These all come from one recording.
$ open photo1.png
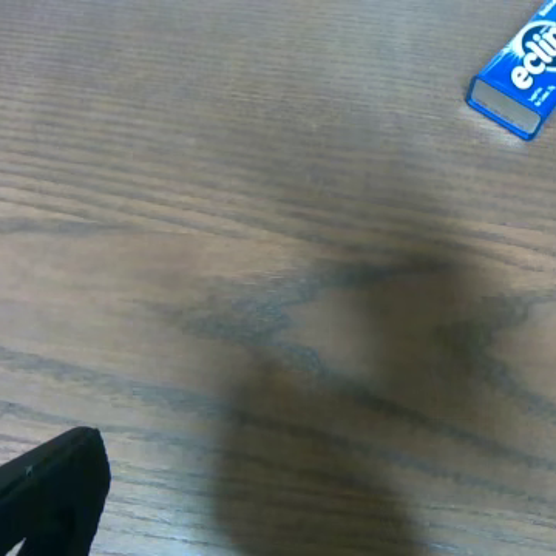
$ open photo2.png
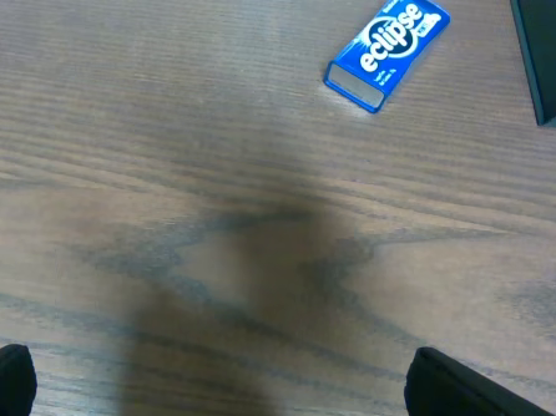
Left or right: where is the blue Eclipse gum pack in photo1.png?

Right

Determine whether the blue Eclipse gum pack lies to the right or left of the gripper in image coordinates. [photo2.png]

Right

